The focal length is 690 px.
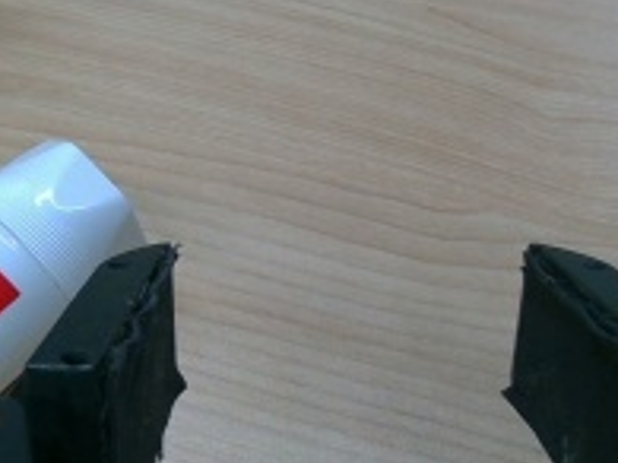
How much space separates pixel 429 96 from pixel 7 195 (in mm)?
139

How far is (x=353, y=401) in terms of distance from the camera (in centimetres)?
16.3

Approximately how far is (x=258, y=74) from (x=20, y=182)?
107 mm

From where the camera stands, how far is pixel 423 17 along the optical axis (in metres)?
0.260

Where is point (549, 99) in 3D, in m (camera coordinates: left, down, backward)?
(-0.080, -0.044, -0.232)

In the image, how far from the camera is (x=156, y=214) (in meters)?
0.198

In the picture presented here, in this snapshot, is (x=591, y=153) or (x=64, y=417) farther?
(x=591, y=153)

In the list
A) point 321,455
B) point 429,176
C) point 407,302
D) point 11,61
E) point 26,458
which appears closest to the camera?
point 26,458

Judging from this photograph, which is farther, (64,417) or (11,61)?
(11,61)

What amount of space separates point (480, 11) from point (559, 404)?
0.666 ft

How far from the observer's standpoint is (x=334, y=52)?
24.6cm

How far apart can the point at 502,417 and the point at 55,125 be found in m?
0.160

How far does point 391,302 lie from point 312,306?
0.021 meters

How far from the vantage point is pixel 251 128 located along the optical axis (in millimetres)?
221

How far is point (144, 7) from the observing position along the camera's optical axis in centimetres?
26.2

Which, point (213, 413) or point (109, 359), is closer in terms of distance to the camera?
point (109, 359)

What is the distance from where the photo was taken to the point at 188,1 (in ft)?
0.870

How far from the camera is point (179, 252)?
190mm

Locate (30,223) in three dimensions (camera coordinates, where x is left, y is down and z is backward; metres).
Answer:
(0.060, -0.002, -0.147)

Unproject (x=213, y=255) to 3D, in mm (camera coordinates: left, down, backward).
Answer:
(26, 7, -189)

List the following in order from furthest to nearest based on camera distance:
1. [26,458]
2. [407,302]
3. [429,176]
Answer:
[429,176], [407,302], [26,458]

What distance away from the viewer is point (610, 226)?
7.79 inches

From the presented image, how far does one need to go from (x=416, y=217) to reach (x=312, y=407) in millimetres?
66
